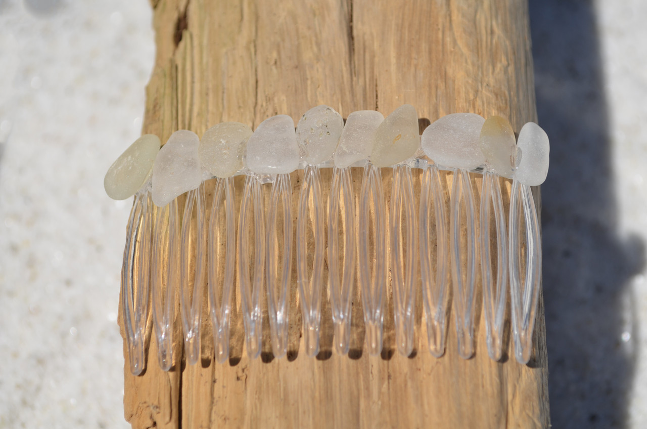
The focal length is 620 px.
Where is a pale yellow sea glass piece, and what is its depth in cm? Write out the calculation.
Position in the image: (132, 168)
Edge pixels: (110, 197), (156, 135)
Size in pixels = √((156 - 110)² + (197 - 135)²) = 77 px
Physical size ≈ 1.4 cm
Depth = focal length · physical size / size in pixels = 620 · 1.4 / 77 = 11.3 cm
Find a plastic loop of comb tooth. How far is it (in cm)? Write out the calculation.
Position in the image: (303, 254)
Edge pixels: (311, 166), (311, 355)
Size in pixels = 355 - 166 = 189 px
Physical size ≈ 3.2 cm
Depth = focal length · physical size / size in pixels = 620 · 3.2 / 189 = 10.5 cm
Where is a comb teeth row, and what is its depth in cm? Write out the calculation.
Position in the image: (318, 209)
Edge pixels: (127, 238), (535, 221)
Size in pixels = √((535 - 127)² + (238 - 221)²) = 408 px
Physical size ≈ 7.0 cm
Depth = focal length · physical size / size in pixels = 620 · 7.0 / 408 = 10.6 cm
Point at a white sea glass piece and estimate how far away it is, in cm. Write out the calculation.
Position in the image: (176, 168)
Edge pixels: (161, 206), (190, 131)
Size in pixels = √((190 - 161)² + (206 - 131)²) = 80 px
Physical size ≈ 1.4 cm
Depth = focal length · physical size / size in pixels = 620 · 1.4 / 80 = 10.8 cm
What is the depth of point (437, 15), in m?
0.12
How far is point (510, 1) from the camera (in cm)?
12.2
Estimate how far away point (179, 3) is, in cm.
13.0
